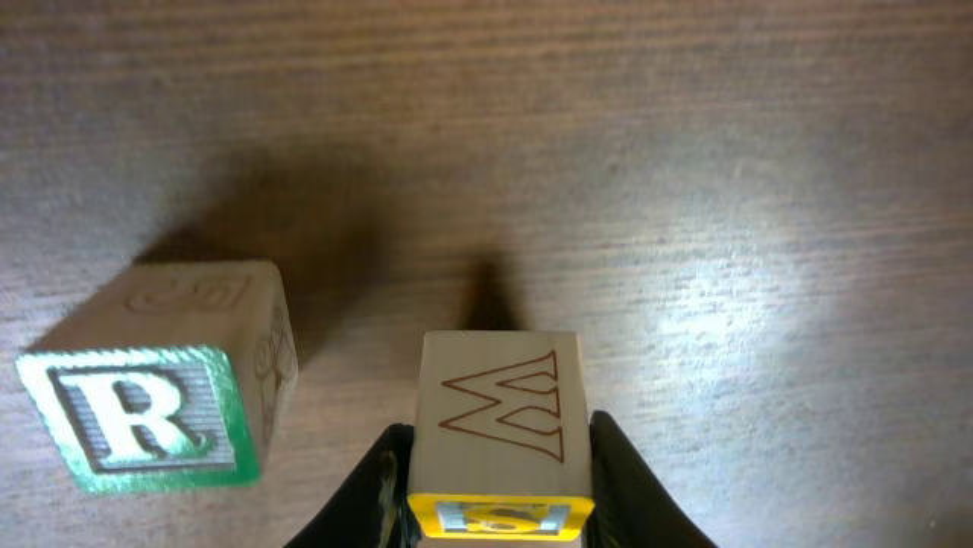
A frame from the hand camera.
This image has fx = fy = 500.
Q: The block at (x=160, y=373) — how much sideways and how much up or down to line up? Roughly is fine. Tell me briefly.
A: That's 5 centimetres left and 3 centimetres up.
